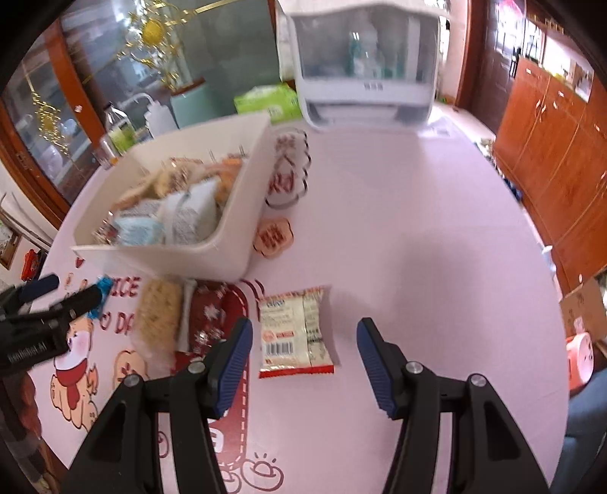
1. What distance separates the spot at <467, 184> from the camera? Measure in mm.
Maybe 300 mm.
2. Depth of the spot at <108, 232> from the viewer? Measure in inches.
I'd estimate 10.7 in.
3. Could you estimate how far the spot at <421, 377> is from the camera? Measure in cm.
The camera is 6.8 cm from the spot at <421, 377>.
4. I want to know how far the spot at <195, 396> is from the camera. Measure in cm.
Depth: 6.0 cm.
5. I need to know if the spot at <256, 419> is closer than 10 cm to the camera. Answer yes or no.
no
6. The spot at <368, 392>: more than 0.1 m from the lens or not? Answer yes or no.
yes
